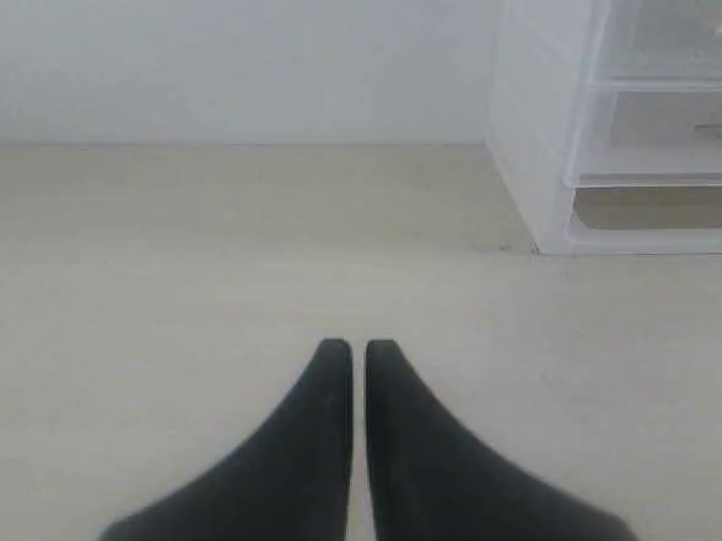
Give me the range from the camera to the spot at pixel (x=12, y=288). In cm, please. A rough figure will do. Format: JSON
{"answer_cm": 44}
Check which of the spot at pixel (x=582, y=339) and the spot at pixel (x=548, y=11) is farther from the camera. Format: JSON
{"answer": "spot at pixel (x=548, y=11)"}
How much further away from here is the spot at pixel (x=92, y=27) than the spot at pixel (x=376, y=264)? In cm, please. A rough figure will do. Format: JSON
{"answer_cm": 12}
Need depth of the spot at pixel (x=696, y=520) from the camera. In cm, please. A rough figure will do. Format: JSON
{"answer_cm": 29}
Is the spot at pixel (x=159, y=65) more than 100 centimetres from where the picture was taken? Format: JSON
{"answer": false}
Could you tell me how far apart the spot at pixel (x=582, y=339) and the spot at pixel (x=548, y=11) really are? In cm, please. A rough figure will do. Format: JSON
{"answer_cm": 26}
